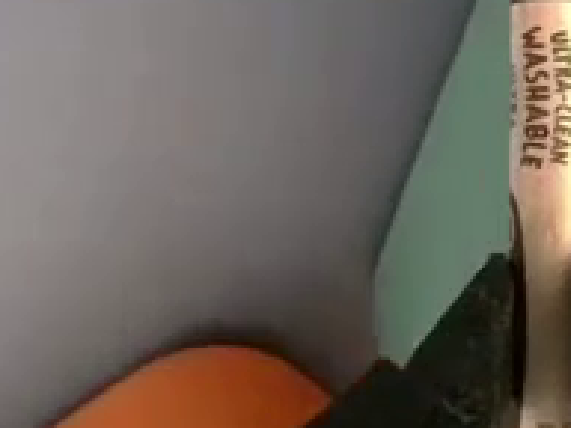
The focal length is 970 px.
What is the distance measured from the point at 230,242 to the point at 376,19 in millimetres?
51

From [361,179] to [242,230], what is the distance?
24 mm

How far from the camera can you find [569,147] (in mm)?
93

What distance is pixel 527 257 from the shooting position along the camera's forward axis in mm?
95

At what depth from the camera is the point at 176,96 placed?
0.166 m

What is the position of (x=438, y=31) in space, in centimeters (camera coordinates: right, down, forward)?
(2.7, -3.2, 16.5)

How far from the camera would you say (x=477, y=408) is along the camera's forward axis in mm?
67

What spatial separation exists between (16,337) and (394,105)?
83mm

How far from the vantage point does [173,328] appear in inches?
7.68

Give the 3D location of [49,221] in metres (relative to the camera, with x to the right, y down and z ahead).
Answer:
(-0.041, 0.001, 0.177)

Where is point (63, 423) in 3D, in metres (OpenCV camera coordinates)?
(-0.041, 0.039, 0.195)

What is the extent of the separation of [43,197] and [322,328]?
6.2 cm

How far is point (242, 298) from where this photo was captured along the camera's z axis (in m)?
0.193

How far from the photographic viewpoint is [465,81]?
162mm

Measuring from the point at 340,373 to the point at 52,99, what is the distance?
0.085m

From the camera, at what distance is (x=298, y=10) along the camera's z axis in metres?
0.160

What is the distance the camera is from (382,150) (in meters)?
0.178

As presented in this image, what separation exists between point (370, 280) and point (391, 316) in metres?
0.013
